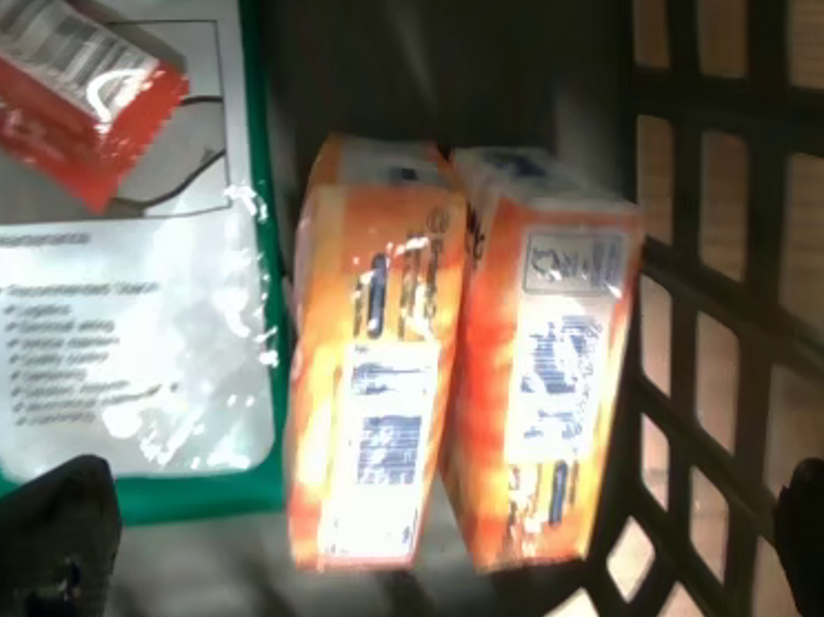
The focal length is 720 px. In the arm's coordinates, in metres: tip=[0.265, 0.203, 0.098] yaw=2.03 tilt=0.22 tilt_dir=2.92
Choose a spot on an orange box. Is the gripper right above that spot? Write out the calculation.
Orange box: at (380, 260)
Going straight down, the gripper lands at: (411, 379)
Gap right in the image ≈ -0.005 m
Gap up in the image ≈ 0.023 m
Image right, in the arm's axes = (cos(yaw), sin(yaw)) = (cos(2.03), sin(2.03)) = (-0.443, 0.896)
Image up, in the arm's axes = (-sin(yaw), cos(yaw)) = (-0.896, -0.443)
Move = gap right * image right + gap up * image up = -0.005 * (-0.443, 0.896) + 0.023 * (-0.896, -0.443) = (-0.018, -0.015) m
Goal = tip + move = (0.265, 0.203) + (-0.018, -0.015) = (0.247, 0.188) m
Distance to move = sqrt((-0.018)^2 + (-0.015)^2) = 0.023 m
Lined up (within 0.02 m)? 0.023 >= 0.02, so no
